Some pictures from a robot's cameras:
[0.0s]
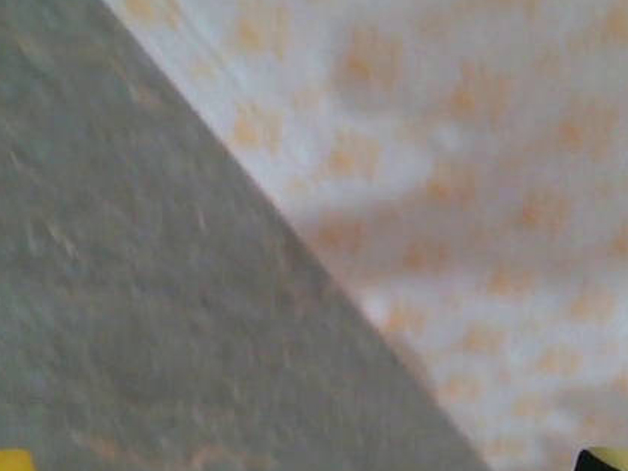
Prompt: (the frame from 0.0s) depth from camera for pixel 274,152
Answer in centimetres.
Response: About 56.8 centimetres.

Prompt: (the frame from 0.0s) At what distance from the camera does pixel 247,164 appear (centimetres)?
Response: About 57.9 centimetres.

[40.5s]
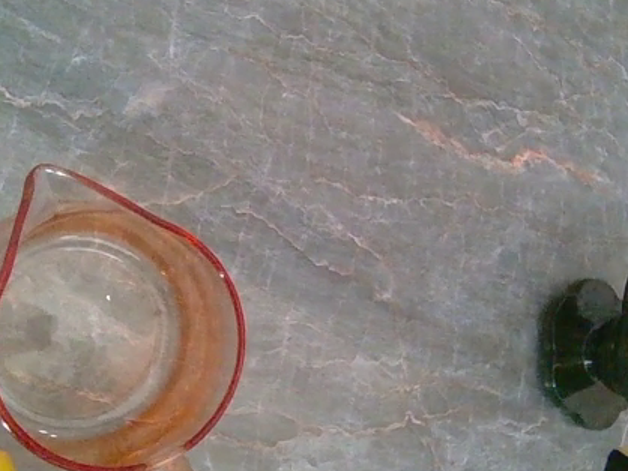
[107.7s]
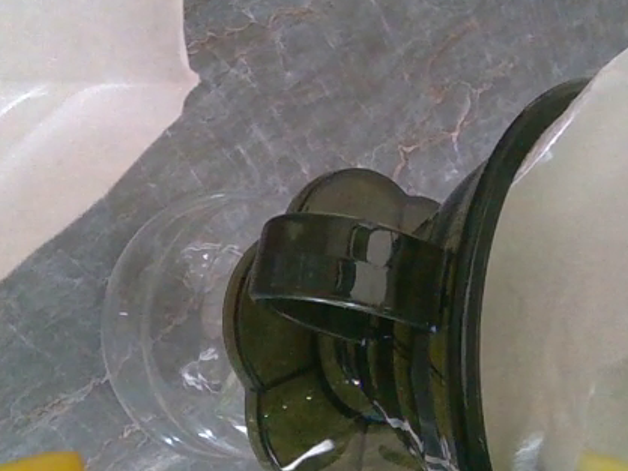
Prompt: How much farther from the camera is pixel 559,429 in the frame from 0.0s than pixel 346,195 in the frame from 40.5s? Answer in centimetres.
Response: 46.0 centimetres.

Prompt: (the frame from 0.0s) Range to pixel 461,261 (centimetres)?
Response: About 62.0 centimetres.

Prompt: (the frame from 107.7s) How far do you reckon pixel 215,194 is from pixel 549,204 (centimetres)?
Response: About 18.2 centimetres.

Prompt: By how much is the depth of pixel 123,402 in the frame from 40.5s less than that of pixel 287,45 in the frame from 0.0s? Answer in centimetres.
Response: 25.5 centimetres.

